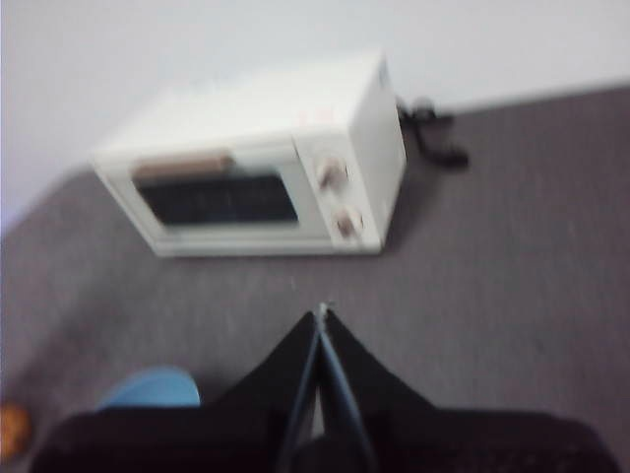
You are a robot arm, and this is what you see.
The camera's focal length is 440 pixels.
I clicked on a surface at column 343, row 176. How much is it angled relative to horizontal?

around 88°

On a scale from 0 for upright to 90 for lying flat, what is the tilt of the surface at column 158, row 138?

around 89°

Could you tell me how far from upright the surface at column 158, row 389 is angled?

around 22°

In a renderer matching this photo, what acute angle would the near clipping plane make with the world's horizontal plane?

around 52°

